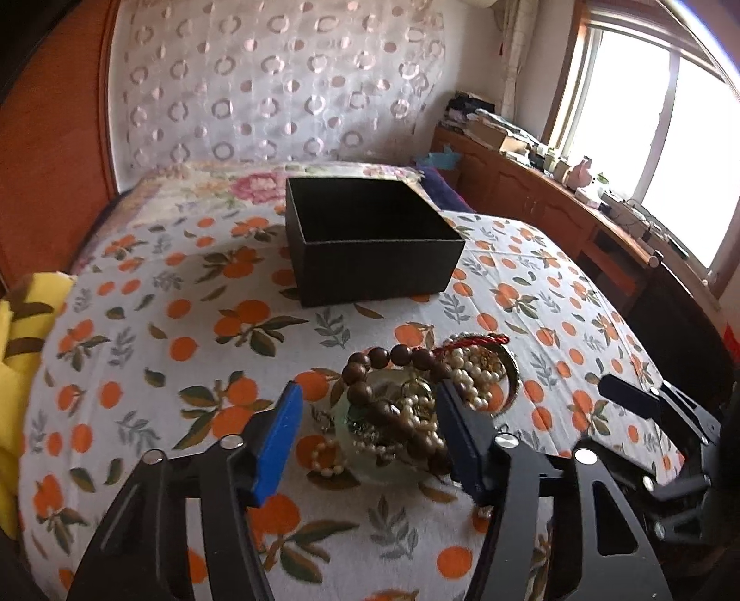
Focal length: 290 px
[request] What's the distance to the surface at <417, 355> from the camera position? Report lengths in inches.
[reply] 6.6 in
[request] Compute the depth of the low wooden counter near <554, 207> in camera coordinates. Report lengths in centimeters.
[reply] 115.0 cm
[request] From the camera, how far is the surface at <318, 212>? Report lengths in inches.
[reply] 10.8 in
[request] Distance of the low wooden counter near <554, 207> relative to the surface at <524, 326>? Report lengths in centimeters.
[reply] 132.8 cm
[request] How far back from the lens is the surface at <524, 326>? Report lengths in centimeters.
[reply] 24.2 cm
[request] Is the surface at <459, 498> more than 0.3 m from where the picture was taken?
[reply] no
